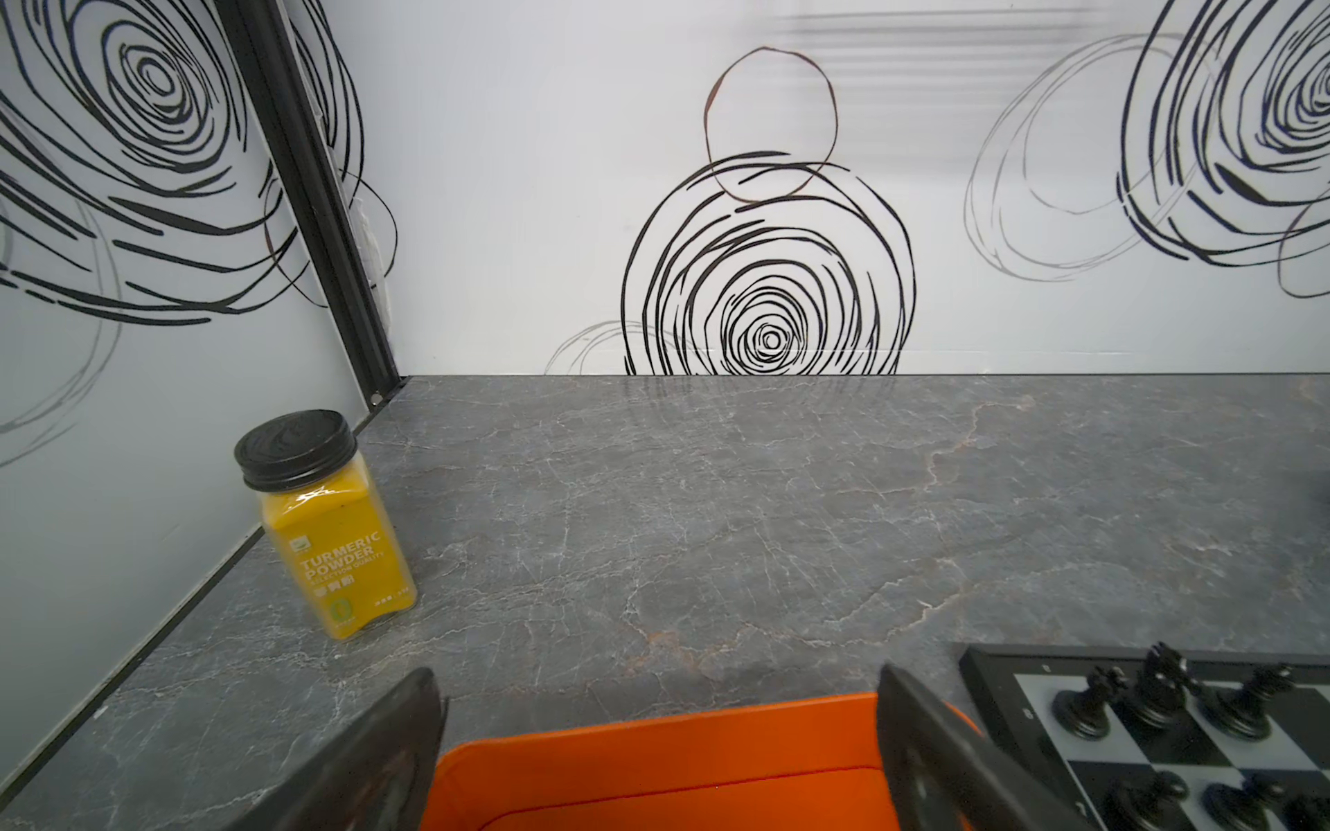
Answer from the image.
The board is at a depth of two hundred eight millimetres.
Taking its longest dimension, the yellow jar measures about one hundred five millimetres.
